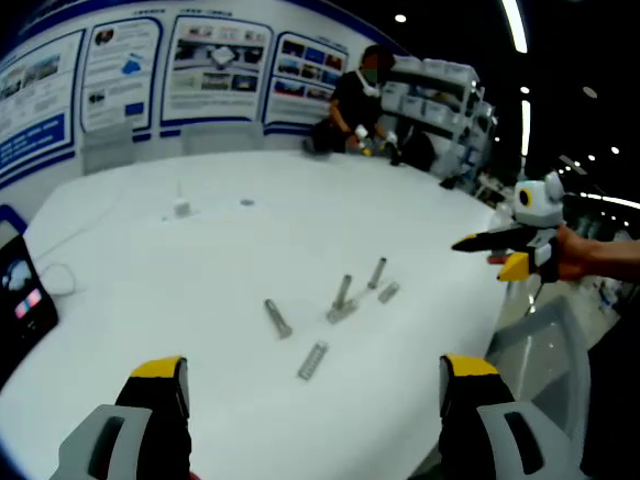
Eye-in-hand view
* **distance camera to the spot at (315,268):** 39 centimetres.
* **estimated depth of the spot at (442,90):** 207 centimetres.
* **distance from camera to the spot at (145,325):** 22 centimetres.
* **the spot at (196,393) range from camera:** 17 centimetres.
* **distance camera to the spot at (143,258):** 31 centimetres.
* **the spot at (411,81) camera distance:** 226 centimetres.
